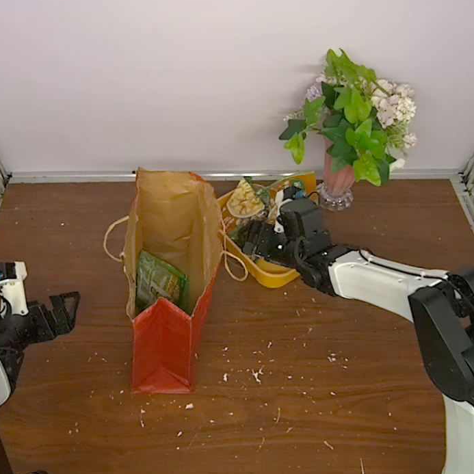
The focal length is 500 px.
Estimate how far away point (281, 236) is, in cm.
89.3
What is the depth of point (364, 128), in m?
0.857
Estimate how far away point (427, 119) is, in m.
1.132
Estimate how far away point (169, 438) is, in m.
0.844
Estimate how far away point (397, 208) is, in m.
1.180
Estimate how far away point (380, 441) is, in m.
0.842
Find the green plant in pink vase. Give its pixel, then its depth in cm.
(362, 117), 90.3 cm
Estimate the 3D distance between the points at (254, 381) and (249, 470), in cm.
15.1
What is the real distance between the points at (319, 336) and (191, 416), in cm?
29.0
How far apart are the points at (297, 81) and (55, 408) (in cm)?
79.9
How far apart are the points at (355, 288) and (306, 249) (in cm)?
12.0
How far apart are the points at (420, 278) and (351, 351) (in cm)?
38.9
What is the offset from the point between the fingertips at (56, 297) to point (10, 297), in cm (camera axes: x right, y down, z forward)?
-4.4, -1.7, -10.2
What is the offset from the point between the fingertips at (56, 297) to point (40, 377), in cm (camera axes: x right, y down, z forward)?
-3.4, 15.2, 1.3
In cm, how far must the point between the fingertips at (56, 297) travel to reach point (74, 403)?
19.0
